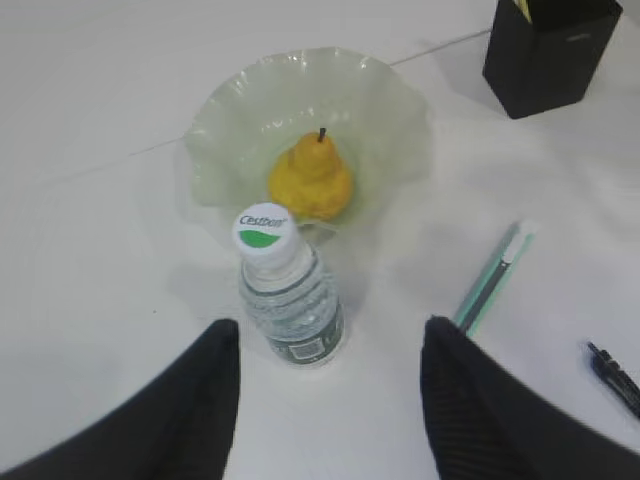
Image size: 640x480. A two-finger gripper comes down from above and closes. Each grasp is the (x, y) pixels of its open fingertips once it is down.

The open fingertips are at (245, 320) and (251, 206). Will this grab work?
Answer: Yes

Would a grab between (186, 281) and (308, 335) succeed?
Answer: No

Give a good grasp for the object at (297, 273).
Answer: [[227, 291], [328, 245]]

